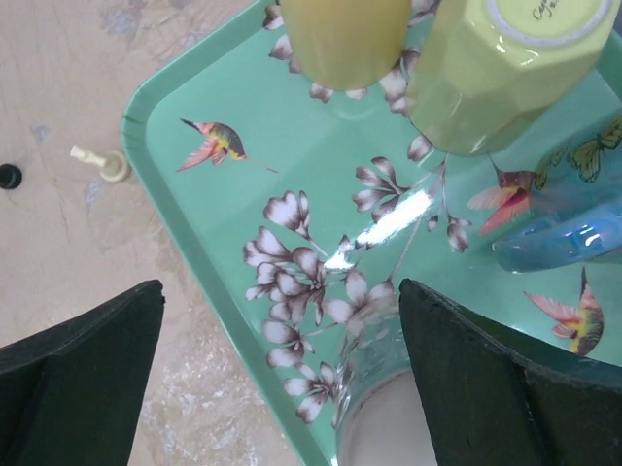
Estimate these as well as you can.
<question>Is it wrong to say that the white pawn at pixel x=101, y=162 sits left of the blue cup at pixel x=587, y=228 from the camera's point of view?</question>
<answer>no</answer>
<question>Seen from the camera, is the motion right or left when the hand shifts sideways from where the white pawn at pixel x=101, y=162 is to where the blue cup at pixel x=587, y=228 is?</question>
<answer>right</answer>
